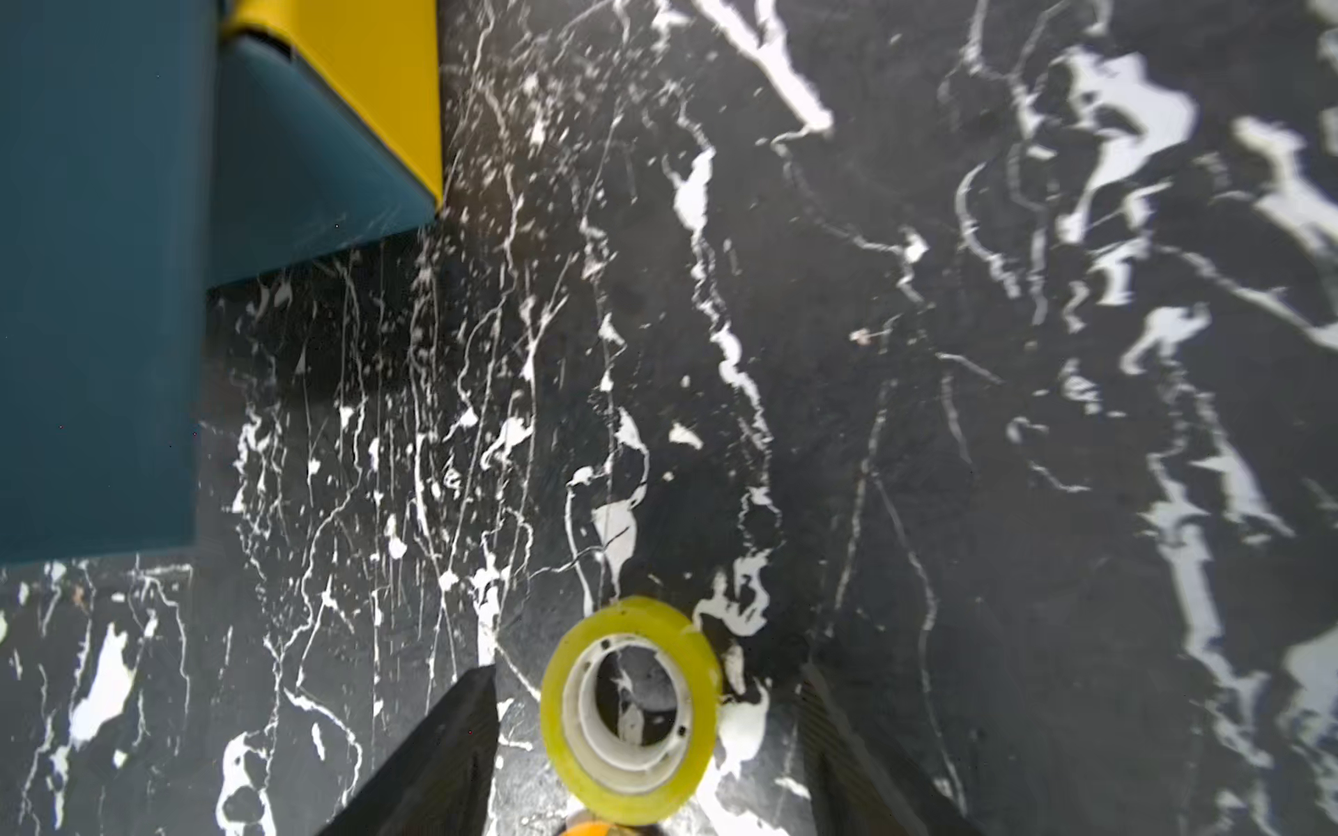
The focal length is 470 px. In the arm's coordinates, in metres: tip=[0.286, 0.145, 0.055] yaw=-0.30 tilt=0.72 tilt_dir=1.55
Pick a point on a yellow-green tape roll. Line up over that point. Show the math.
Yellow-green tape roll: pixel (628, 614)
Where the gripper would land: (676, 658)
Error right in the picture ~ -0.013 m
Error up in the picture ~ 0.009 m
Picture right, in the arm's axes = (cos(yaw), sin(yaw)) = (cos(-0.30), sin(-0.30)) = (0.955, -0.296)
Picture up, in the arm's axes = (-sin(yaw), cos(yaw)) = (0.296, 0.955)
Move = error right * picture right + error up * picture up = -0.013 * (0.955, -0.296) + 0.009 * (0.296, 0.955) = (-0.010, 0.012) m
Target = tip + move = (0.286, 0.145) + (-0.010, 0.012) = (0.276, 0.157) m
Distance to move = sqrt((-0.010)**2 + 0.012**2) = 0.016 m
Lined up before moving (within 0.02 m)? 0.016 < 0.02, so yes
